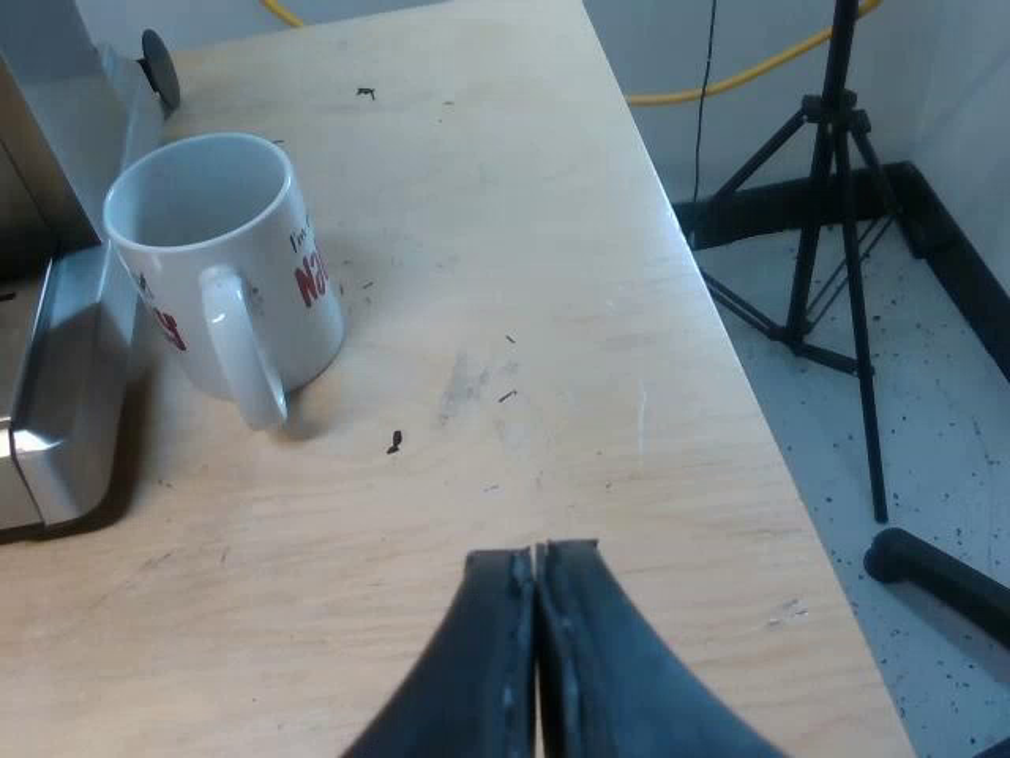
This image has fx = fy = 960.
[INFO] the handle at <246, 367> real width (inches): 0.7
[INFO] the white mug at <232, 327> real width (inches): 3.0
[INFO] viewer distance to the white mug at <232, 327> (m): 0.381
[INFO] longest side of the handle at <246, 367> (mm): 70
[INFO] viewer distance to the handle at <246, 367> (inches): 15.3
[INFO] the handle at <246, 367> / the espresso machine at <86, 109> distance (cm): 19.1
